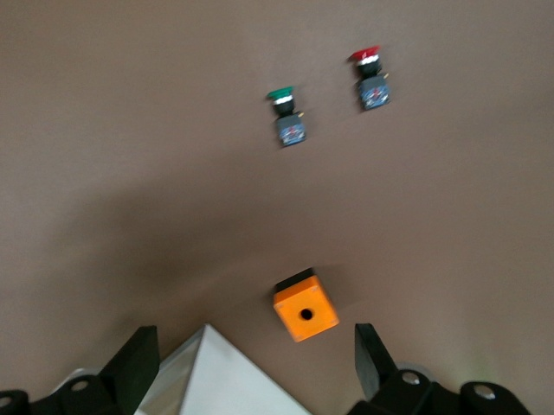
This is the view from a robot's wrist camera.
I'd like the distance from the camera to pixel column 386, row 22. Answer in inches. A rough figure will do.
about 18 in
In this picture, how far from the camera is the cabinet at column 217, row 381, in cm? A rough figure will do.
about 49 cm
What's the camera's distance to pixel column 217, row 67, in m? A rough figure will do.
about 0.47 m
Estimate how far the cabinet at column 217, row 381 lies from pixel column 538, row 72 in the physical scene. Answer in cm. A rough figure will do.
about 65 cm
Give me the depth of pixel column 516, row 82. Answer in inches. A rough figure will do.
about 19 in
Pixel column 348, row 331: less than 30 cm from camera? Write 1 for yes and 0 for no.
0
